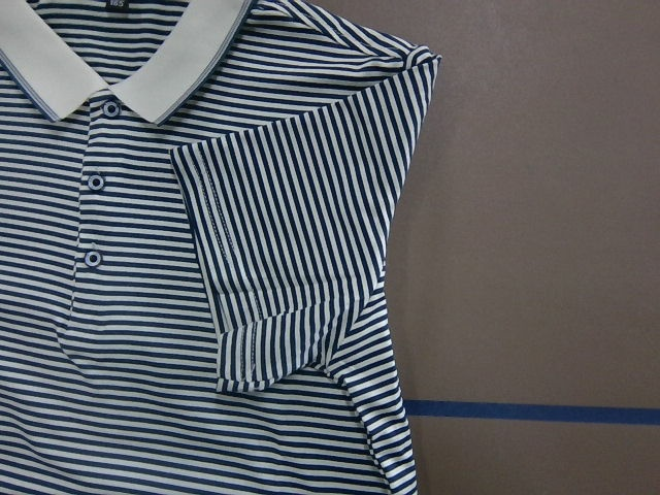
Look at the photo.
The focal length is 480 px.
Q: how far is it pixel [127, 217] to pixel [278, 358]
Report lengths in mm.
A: 135mm.
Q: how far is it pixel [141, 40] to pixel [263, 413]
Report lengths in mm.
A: 259mm.
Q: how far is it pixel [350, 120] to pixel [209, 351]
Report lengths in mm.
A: 173mm.
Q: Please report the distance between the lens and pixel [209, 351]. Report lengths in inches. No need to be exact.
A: 12in.
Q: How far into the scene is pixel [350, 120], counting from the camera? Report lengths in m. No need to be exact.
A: 0.31m.
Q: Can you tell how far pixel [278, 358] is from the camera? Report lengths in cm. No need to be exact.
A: 29cm.
